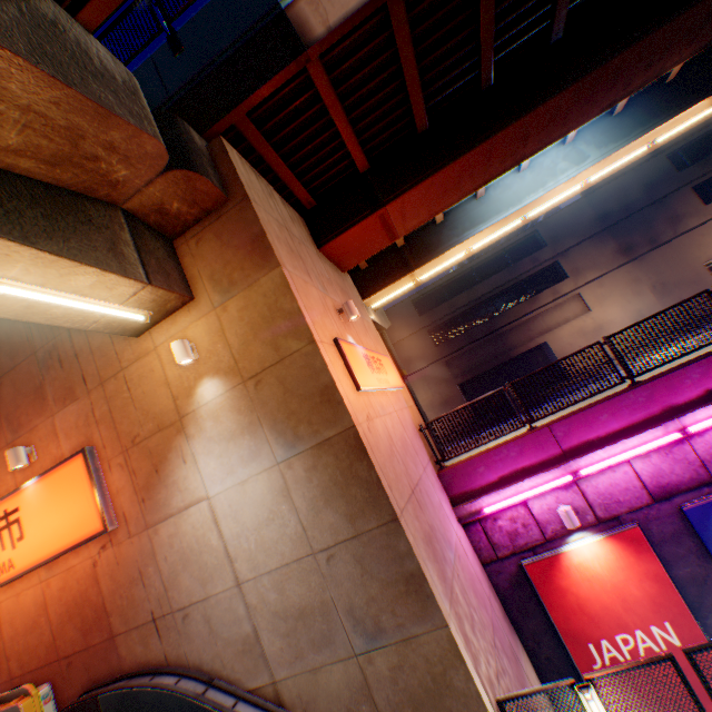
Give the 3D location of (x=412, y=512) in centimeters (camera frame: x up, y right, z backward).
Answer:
(-260, 93, -592)

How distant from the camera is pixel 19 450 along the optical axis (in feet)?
24.0

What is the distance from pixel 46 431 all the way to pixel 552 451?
11322mm

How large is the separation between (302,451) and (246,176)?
5.39 m

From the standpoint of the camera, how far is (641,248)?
25953mm

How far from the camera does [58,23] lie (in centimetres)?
428

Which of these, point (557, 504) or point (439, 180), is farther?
point (439, 180)

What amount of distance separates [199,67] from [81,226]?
456cm

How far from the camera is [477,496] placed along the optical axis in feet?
28.9

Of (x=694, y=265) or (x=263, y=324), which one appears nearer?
(x=263, y=324)

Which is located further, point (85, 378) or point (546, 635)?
point (546, 635)

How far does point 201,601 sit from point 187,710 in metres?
1.39

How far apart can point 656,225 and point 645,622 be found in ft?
93.1

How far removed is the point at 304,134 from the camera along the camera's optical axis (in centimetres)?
823

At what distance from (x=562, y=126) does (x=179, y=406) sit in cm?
1177

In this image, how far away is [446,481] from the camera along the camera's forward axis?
29.9 feet

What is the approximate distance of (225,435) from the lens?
6.24 meters

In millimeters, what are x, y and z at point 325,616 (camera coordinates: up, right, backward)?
(-3993, -468, -5449)

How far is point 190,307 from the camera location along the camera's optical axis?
263 inches

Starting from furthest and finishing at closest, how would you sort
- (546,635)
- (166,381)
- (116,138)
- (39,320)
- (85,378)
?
(546,635)
(85,378)
(166,381)
(39,320)
(116,138)

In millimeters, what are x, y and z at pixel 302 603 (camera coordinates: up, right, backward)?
(-3879, -845, -5578)

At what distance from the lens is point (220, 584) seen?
6035 millimetres

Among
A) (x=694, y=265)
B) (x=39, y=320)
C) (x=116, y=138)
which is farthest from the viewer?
(x=694, y=265)
